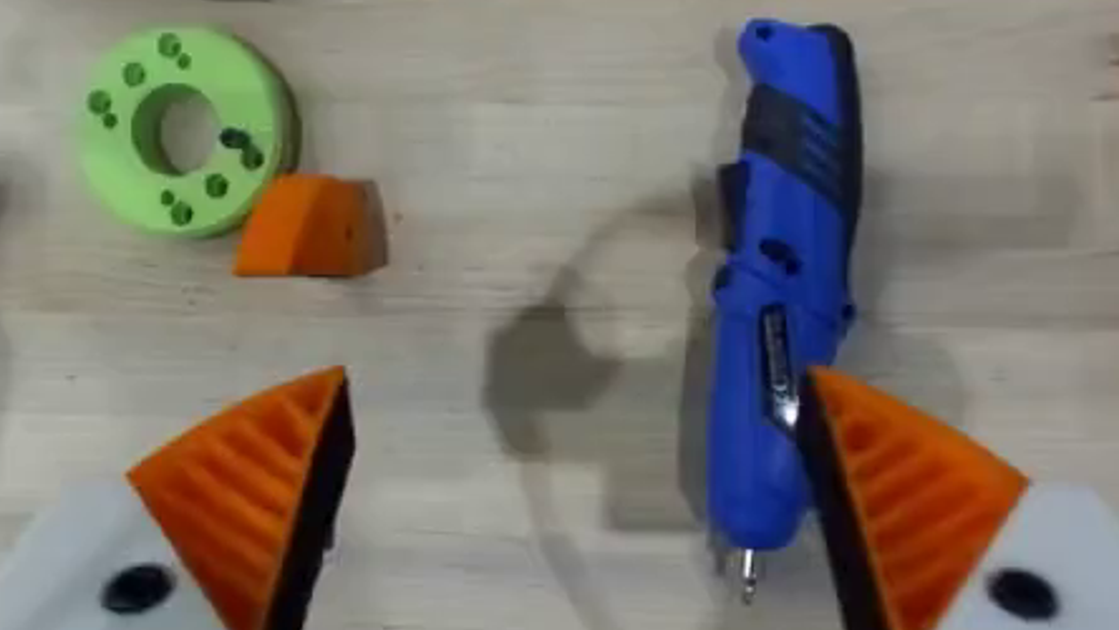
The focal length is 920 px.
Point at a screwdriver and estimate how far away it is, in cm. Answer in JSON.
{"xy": [777, 280], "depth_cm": 34.5}
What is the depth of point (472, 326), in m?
0.40
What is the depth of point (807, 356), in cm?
34.7
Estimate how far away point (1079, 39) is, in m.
0.37
